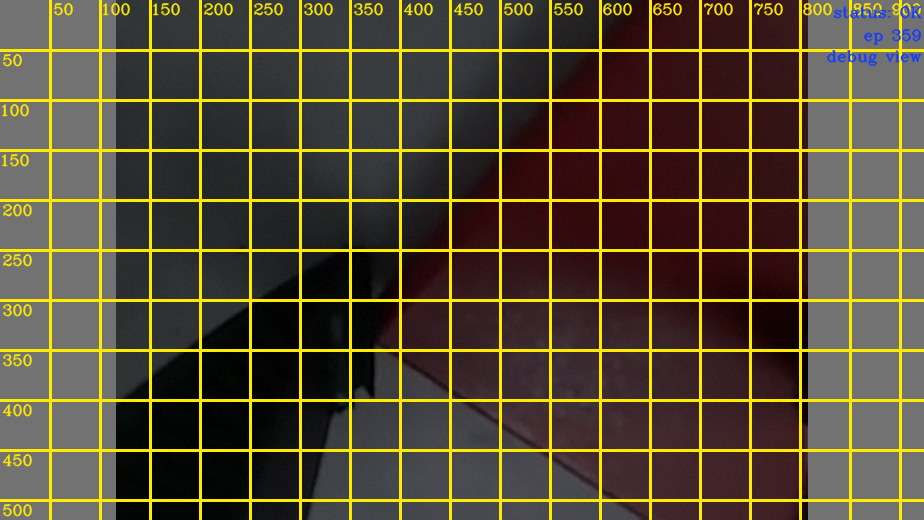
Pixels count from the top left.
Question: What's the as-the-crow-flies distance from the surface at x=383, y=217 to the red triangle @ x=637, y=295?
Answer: 3.5cm

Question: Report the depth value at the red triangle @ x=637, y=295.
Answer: 12.9cm

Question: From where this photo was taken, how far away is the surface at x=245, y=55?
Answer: 12.2cm

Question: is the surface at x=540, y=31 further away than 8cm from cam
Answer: yes

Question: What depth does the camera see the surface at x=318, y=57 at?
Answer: 12.2cm

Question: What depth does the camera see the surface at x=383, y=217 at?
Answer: 13.4cm

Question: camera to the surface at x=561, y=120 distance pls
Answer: 12.3cm

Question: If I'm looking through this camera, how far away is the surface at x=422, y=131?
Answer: 12.8cm

